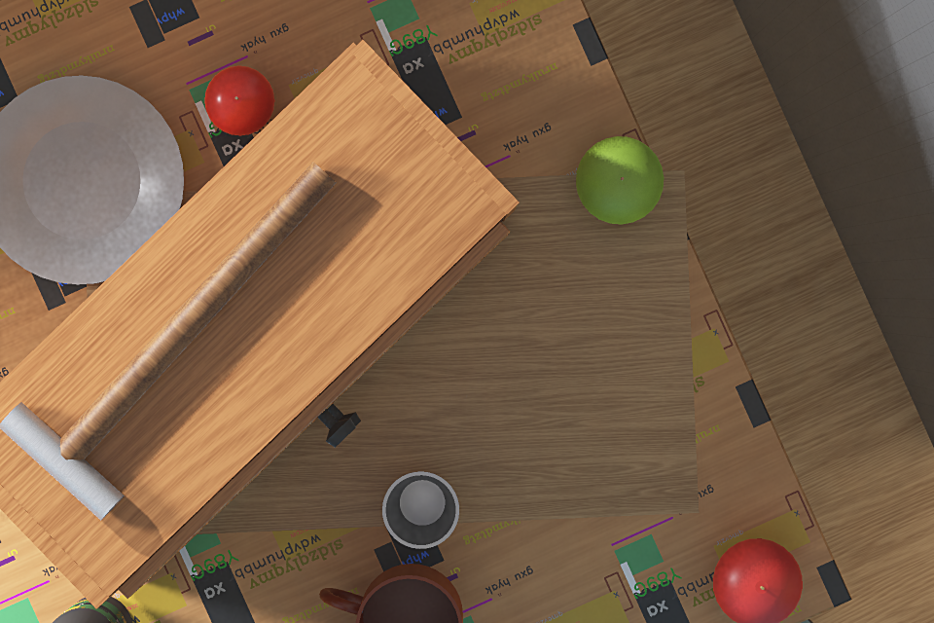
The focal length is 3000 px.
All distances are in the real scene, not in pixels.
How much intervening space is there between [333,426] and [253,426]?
86mm

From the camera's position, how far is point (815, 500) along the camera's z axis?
353.6cm

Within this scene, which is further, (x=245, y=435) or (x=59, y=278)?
(x=59, y=278)

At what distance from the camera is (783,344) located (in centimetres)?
353.5

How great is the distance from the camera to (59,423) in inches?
94.25

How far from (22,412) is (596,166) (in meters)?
0.547

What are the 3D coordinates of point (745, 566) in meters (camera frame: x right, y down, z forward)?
(0.240, 0.219, 2.582)

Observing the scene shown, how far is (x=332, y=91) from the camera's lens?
239.2 centimetres

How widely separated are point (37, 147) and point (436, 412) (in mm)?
421

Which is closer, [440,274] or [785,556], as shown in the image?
[440,274]

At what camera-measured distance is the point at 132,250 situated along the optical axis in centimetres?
263.1

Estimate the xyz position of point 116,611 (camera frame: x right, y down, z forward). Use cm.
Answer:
(-30.3, 25.9, 259.2)

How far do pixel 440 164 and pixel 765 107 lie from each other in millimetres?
1206

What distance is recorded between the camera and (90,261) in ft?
8.638

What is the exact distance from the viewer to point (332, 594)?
2.565 metres

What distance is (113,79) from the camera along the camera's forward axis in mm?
2645

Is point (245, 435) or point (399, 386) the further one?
point (399, 386)
